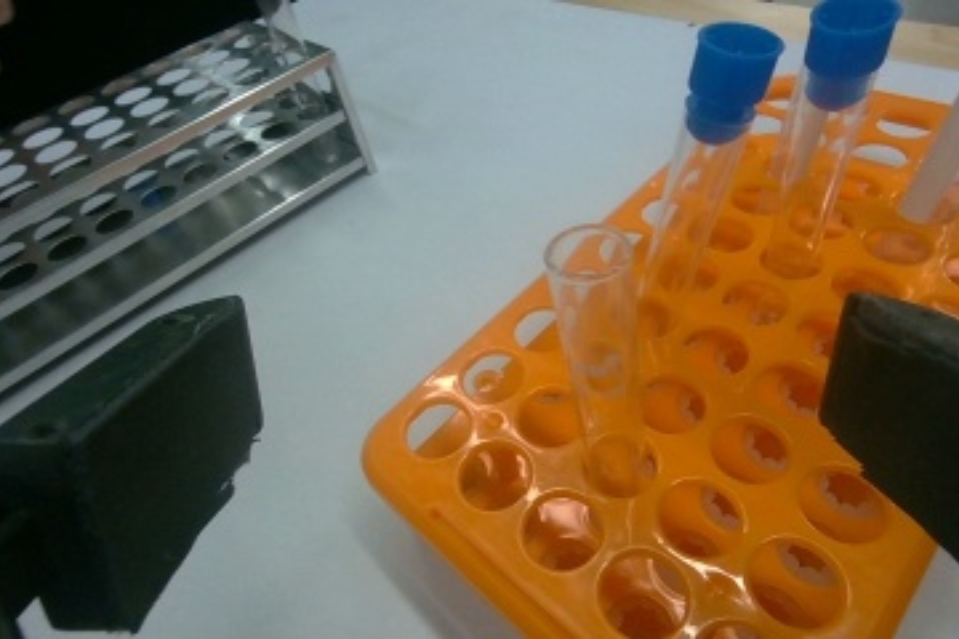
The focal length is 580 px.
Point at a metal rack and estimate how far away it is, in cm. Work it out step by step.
Pixel: (201, 182)
Edge pixels: (55, 111), (163, 288)
Size in pixels = sqrt((163 - 55)^2 + (288 - 111)^2) = 207 px
Actual size ≈ 10.8 cm
Depth = focal length * actual size / size in pixels = 580 * 10.8 / 207 = 30.3 cm
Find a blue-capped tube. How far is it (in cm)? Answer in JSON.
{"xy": [813, 123], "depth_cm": 13.7}
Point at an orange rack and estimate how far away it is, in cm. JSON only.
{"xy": [757, 547], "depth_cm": 12.7}
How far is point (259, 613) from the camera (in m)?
0.181
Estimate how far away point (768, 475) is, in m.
0.140
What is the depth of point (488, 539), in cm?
13.6
